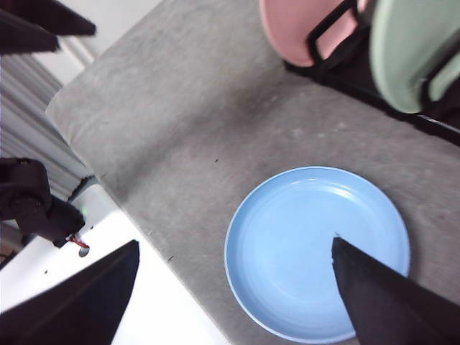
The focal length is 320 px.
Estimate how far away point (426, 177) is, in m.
0.38
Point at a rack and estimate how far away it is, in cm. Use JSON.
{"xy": [431, 118], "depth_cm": 39.0}
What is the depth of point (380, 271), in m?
0.09
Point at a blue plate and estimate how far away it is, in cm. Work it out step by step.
Pixel: (287, 251)
Edges: (253, 320), (372, 184)
Apparent size = sqrt((372 - 253)^2 + (320 - 184)^2) = 181 px
Physical size: about 20.0 cm
Depth = focal length * physical size / apparent size = 320 * 20.0 / 181 = 35.4 cm
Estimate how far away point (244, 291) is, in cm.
36.8
